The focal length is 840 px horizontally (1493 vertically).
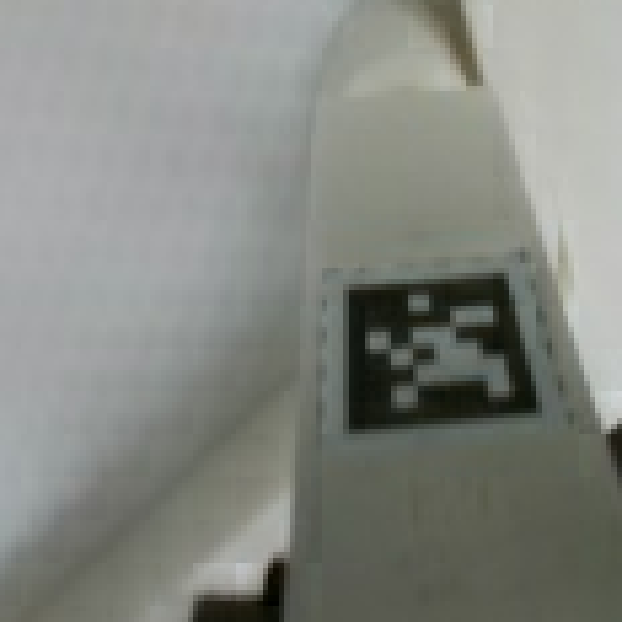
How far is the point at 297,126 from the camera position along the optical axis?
181mm

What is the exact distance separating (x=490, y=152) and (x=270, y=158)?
2.99 inches

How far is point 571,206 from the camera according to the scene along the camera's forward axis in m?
0.16

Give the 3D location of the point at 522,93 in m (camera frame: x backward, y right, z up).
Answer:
(-0.154, 0.039, 0.023)

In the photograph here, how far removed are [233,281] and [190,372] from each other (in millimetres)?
16

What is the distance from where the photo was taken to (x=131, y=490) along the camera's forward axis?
0.657 feet

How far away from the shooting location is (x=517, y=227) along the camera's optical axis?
103 mm

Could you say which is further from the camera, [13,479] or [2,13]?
[13,479]

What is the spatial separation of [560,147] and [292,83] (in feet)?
0.19

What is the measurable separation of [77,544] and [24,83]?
0.200ft

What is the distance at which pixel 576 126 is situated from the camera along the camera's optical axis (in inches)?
6.13

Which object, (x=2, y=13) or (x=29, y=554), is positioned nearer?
(x=2, y=13)

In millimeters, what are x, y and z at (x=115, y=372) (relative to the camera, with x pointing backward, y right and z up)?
(-194, -42, -7)

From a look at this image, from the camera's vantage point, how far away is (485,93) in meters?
0.15

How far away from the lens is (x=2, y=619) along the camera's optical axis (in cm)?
20.7

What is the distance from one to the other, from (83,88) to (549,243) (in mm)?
96

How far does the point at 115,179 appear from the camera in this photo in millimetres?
183

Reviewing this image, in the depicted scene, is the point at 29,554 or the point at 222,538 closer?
the point at 222,538

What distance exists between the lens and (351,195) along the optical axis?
0.11 m

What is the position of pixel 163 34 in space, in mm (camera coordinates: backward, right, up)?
(-176, -30, 32)
